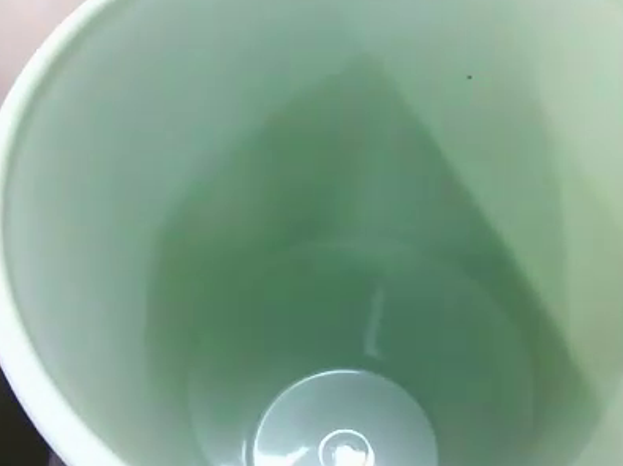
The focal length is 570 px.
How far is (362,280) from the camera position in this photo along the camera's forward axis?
0.17 metres

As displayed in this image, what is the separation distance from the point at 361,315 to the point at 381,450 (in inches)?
1.72

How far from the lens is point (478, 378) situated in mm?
160

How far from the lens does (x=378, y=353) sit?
18.0cm

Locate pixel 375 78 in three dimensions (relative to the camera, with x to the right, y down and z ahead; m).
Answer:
(0.015, -0.036, 0.128)

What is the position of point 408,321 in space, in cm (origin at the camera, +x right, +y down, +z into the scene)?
(3.0, 2.7, 17.3)

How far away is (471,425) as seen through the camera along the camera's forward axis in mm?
159

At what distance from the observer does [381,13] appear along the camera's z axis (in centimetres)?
11.7

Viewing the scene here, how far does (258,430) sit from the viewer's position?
0.17 m

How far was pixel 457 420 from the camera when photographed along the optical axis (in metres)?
0.16

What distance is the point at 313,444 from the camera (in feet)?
0.56

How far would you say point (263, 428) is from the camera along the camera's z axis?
0.17 metres

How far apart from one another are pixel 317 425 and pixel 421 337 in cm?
4.3

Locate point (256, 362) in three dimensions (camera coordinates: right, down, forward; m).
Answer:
(-0.017, 0.040, 0.172)
